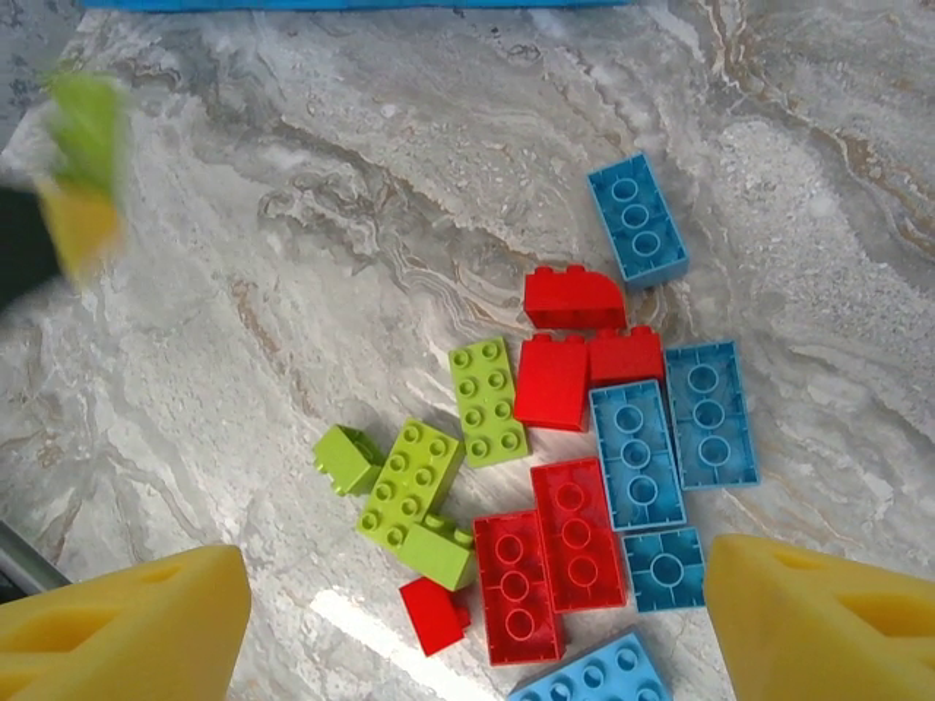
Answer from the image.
Physically, the light blue brick located at [650, 251] is about 66 millimetres in length.
Side to side, the width of the light blue brick located at [650, 251] is about 31 millimetres.
Looking through the camera, the green brick located at [485, 390] is about 297 millimetres away.
The estimated depth of the light blue brick located at [650, 251] from the camera is 285 millimetres.
The Euclidean distance from the light blue brick located at [650, 251] to the green brick located at [485, 390] measures 109 millimetres.
